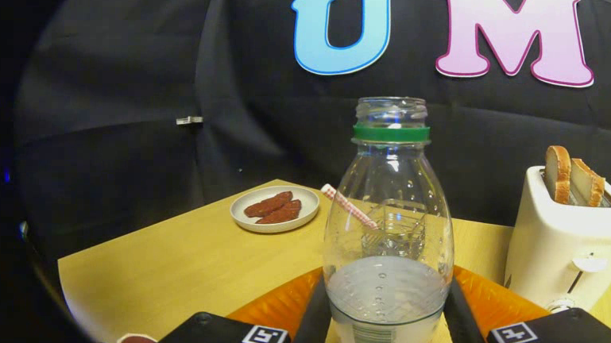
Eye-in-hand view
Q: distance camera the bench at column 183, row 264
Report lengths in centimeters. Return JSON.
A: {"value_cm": 39.9}
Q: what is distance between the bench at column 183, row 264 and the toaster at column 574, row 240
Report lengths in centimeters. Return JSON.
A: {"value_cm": 52.7}
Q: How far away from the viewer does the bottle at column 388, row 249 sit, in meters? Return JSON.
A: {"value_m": 0.092}
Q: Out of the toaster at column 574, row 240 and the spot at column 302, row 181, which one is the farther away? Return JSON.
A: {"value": "spot at column 302, row 181"}
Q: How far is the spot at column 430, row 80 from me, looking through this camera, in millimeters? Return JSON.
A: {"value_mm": 465}
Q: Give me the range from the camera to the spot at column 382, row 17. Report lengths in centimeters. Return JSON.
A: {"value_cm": 49.4}
